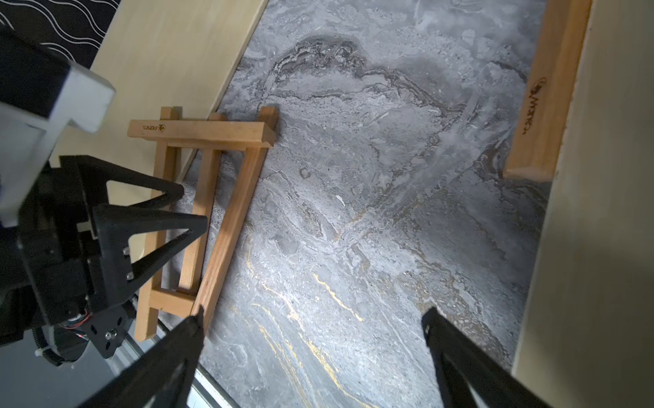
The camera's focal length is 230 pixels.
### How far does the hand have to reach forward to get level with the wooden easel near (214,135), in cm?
20.0 centimetres

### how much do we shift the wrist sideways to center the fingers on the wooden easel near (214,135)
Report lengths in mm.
119 millimetres left

